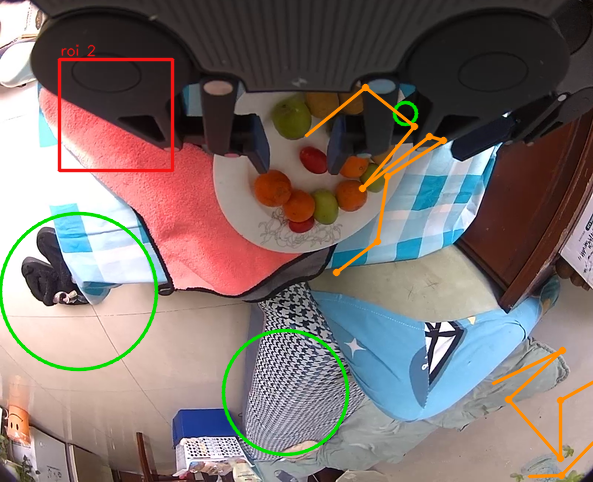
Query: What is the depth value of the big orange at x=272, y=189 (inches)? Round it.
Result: 9 inches
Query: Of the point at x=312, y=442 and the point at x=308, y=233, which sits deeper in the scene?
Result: the point at x=312, y=442
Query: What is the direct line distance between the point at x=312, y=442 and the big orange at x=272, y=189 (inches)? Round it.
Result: 56 inches
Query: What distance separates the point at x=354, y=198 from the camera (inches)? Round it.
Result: 10 inches
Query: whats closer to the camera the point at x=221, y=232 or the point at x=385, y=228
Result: the point at x=221, y=232
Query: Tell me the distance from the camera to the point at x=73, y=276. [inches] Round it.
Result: 9 inches
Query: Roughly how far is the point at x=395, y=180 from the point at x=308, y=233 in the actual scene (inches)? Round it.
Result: 5 inches
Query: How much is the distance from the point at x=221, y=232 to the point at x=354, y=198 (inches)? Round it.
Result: 5 inches
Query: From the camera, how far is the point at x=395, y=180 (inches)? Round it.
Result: 12 inches
